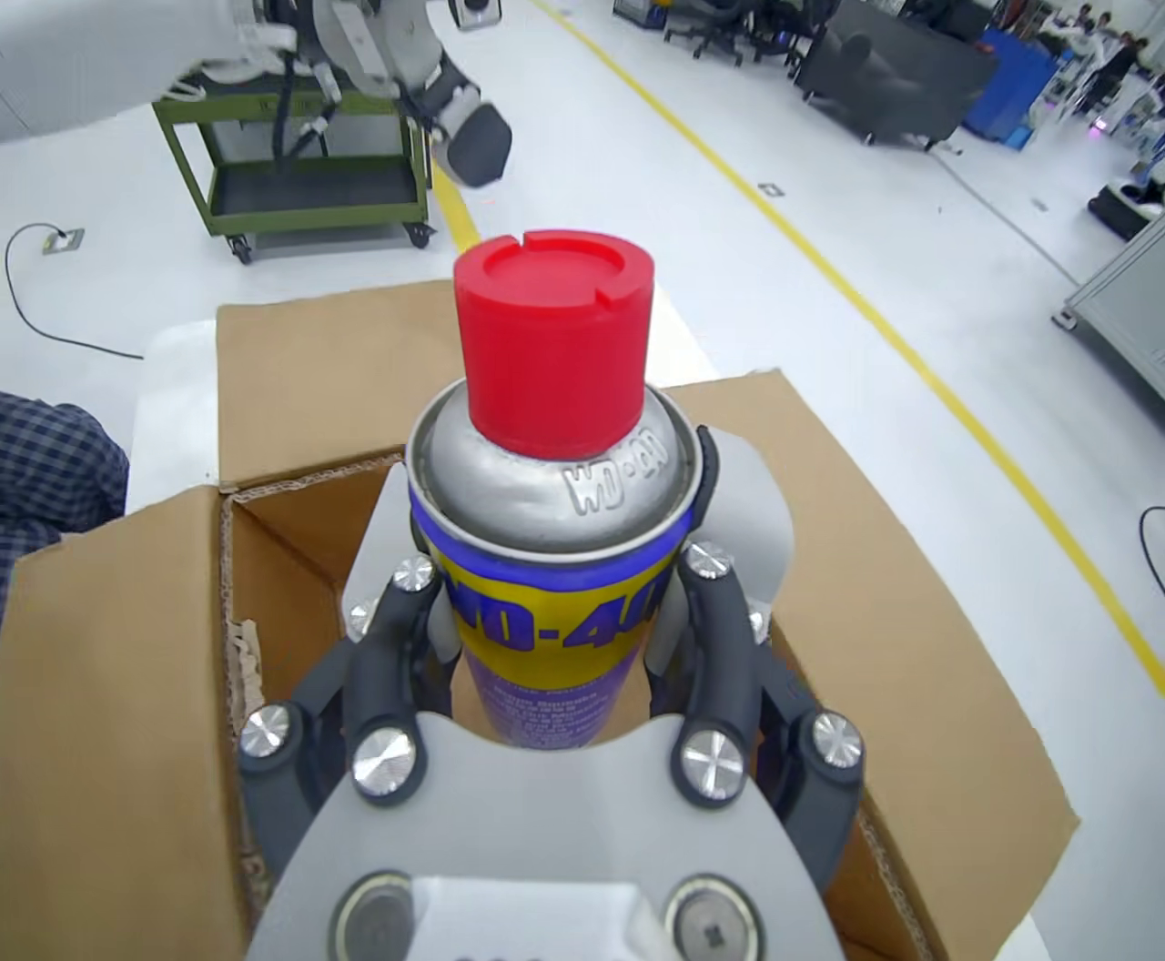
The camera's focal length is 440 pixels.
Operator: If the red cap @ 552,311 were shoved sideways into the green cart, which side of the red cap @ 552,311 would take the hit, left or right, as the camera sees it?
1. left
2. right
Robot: 1
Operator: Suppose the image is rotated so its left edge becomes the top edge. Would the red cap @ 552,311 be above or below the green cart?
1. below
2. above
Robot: 1
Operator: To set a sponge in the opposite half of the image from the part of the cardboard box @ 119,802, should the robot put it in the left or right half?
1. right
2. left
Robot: 1
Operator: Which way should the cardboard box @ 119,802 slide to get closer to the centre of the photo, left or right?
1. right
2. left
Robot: 1
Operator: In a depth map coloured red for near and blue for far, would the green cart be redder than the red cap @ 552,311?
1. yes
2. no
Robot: 2
